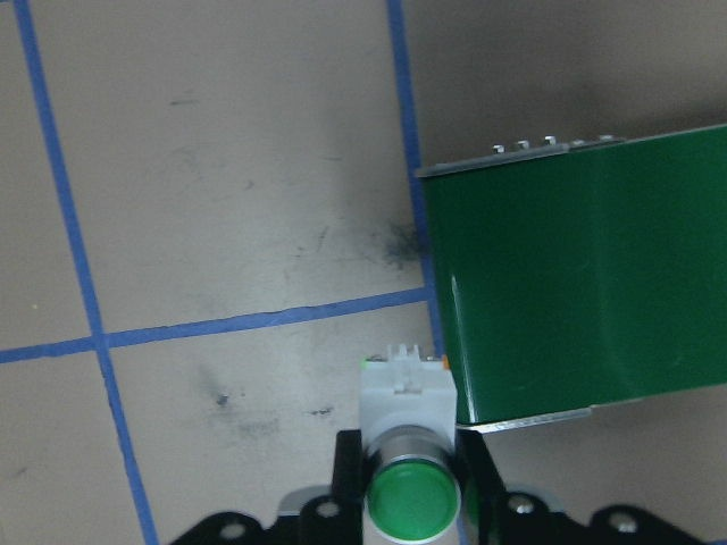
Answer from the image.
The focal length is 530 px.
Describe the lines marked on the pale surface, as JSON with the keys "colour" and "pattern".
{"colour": "blue", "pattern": "grid"}
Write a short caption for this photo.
Gripper holding an object above a marked surface
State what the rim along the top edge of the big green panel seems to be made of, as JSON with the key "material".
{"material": "metal"}
What's the camera depth reading for the point at pixel (412, 501) in m?
Depth: 0.143 m.
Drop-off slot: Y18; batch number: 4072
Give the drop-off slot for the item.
Y18
